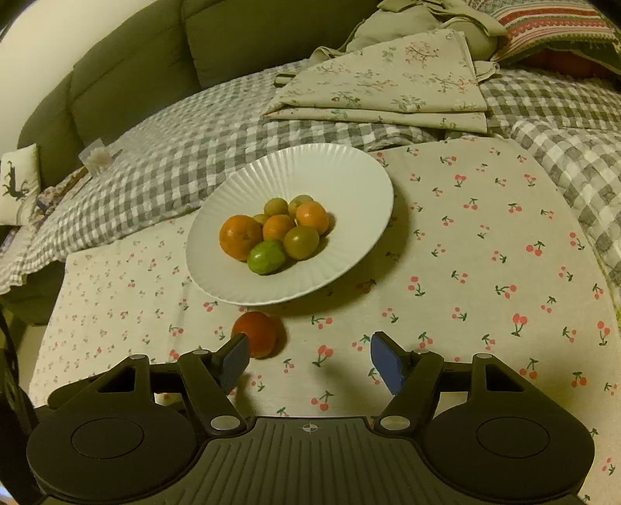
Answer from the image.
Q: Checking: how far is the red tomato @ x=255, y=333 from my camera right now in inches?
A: 8.5
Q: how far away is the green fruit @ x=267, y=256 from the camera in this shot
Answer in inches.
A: 9.5
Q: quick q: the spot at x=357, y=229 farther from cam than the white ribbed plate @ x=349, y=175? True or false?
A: false
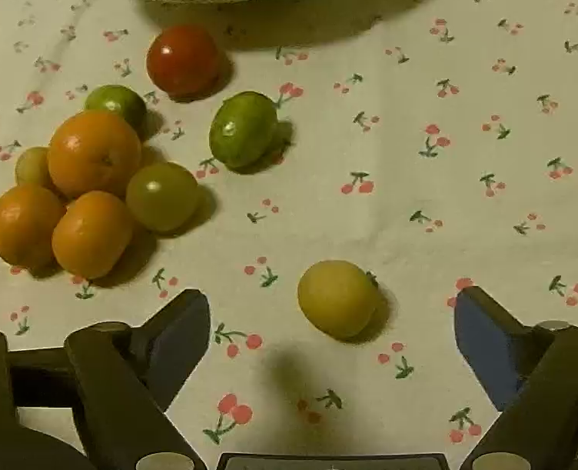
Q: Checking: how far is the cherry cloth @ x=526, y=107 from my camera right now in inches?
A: 9.6
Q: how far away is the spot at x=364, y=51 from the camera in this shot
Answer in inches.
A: 11.1
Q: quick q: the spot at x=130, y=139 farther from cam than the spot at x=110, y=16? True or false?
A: false
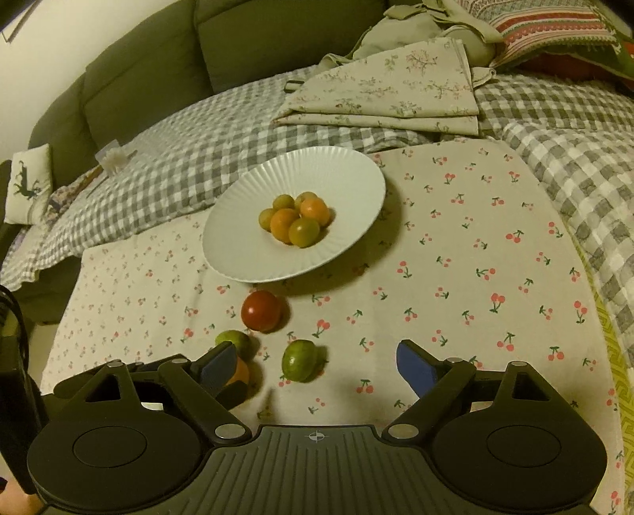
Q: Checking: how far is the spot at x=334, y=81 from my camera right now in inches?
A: 17.7
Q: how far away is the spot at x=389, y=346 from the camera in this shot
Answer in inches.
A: 8.9
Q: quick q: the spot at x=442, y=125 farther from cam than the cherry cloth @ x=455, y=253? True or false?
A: true
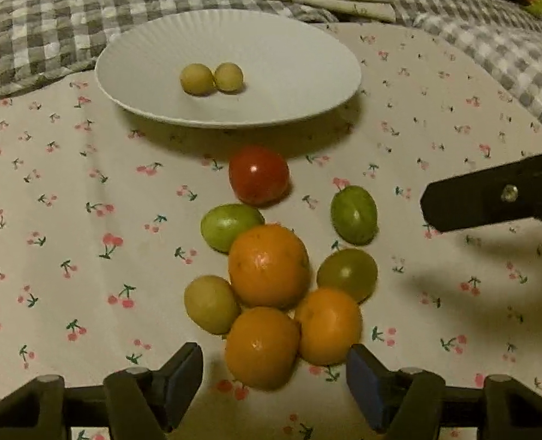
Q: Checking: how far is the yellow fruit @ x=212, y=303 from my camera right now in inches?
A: 7.2
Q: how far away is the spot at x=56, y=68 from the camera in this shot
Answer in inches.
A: 12.8
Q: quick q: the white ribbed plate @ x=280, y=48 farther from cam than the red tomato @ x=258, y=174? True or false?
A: true
